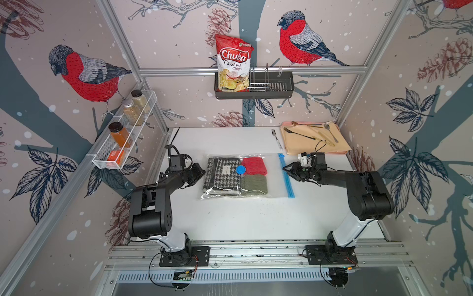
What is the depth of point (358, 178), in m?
0.527
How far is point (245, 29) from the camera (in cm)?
84.9
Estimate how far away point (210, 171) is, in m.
0.972
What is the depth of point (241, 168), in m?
0.968
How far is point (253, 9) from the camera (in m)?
0.781
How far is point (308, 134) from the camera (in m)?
1.191
